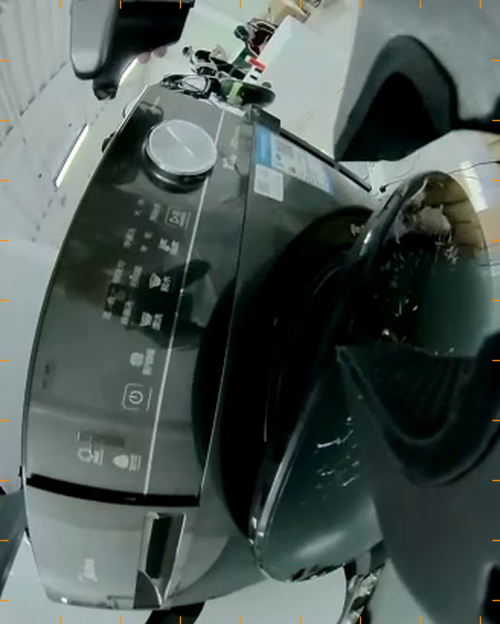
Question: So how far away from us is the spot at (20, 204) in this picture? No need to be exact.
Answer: 196 centimetres.

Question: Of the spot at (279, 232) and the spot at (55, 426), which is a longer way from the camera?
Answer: The spot at (279, 232).

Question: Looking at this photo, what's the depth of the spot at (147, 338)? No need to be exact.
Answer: 15 centimetres.

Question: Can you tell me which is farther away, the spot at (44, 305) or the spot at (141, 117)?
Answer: The spot at (141, 117).

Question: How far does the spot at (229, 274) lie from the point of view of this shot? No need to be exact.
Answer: 18 centimetres.

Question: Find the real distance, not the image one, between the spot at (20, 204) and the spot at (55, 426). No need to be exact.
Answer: 371 centimetres.

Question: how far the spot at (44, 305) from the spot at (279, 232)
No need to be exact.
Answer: 20 centimetres.

